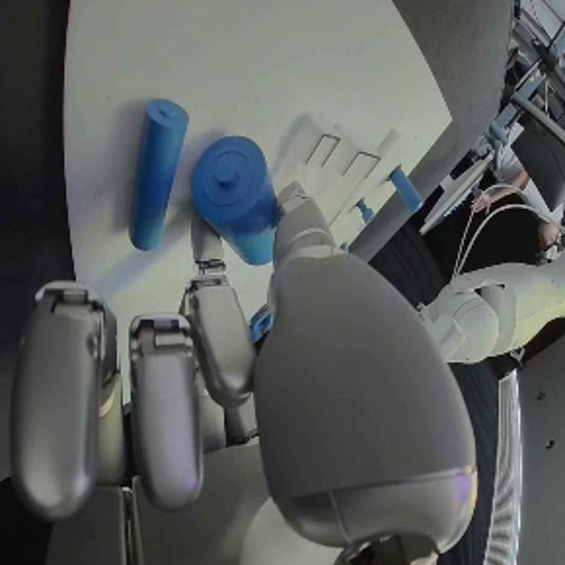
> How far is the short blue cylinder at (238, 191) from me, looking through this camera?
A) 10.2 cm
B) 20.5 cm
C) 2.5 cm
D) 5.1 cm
A) 10.2 cm
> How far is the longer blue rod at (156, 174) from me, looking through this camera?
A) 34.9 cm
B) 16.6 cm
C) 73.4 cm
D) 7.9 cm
D) 7.9 cm
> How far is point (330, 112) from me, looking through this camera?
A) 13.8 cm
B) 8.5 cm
A) 13.8 cm
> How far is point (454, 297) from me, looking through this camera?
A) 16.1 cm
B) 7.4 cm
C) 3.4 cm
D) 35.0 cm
D) 35.0 cm
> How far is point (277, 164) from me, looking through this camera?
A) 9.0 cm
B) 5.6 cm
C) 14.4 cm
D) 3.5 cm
C) 14.4 cm
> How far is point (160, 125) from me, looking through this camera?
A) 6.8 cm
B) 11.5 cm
A) 6.8 cm
